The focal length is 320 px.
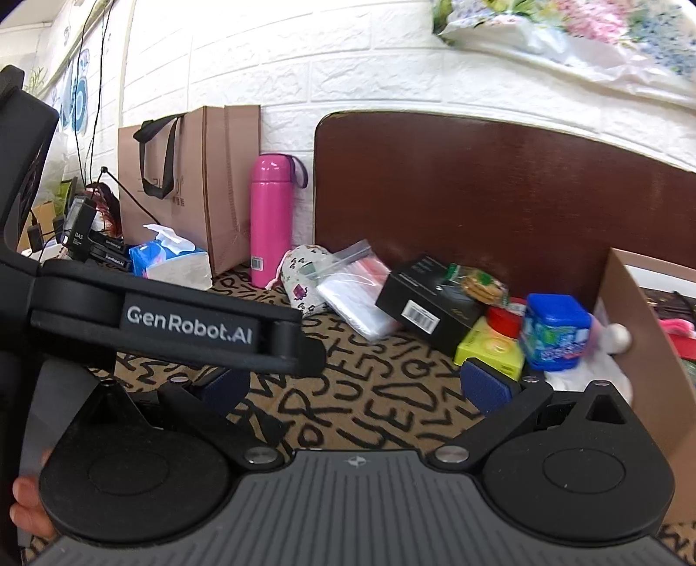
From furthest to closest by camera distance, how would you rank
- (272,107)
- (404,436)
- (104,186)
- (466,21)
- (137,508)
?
(104,186), (272,107), (466,21), (404,436), (137,508)

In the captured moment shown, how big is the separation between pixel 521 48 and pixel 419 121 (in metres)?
0.162

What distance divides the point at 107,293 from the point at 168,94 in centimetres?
70.0

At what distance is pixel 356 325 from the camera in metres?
0.348

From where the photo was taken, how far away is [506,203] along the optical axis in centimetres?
33.7

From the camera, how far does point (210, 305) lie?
8.5 cm

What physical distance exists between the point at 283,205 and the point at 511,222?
0.998 feet

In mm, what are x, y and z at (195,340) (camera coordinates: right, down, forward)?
(-46, 16, 84)

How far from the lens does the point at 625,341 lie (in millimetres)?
187

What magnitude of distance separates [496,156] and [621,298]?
206 millimetres

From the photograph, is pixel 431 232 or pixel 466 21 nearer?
pixel 466 21

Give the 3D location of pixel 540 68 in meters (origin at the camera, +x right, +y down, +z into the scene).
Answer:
(0.215, -0.252, 0.275)

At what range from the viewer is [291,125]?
44.1 cm

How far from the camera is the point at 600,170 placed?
0.270 m

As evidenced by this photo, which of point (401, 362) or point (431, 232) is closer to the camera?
point (401, 362)

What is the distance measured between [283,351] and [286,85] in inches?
18.19

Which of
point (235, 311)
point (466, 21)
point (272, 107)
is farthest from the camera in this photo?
point (272, 107)

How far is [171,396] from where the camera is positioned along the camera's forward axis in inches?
2.96

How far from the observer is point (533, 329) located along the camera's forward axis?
0.260m

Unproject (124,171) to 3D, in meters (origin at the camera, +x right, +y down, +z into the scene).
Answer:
(-0.457, -0.219, 0.491)

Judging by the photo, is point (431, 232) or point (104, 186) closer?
point (431, 232)

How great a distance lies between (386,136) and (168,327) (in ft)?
1.202

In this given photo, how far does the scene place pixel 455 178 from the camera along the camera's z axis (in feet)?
1.171
